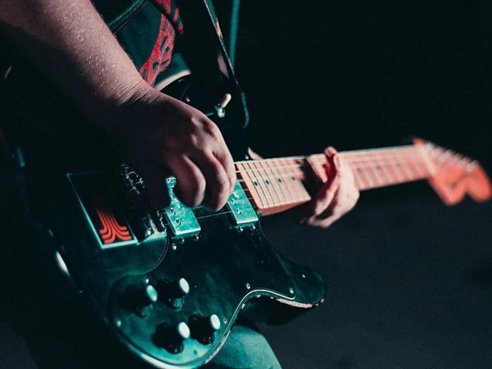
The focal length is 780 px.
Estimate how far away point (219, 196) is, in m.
0.639
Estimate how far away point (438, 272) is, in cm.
127.2
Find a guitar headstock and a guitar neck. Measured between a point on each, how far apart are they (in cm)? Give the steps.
Guitar headstock: at (454, 174), depth ~ 114.1 cm
Guitar neck: at (297, 171), depth ~ 87.2 cm
Difference in the image plane ~ 23.8 cm
Depth difference = 114.1 - 87.2 = 26.9 cm
Straight-line distance = sqrt(difference in the image plane**2 + depth difference**2) = sqrt(23.8**2 + 26.9**2) = 35.9 cm
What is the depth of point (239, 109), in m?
0.790
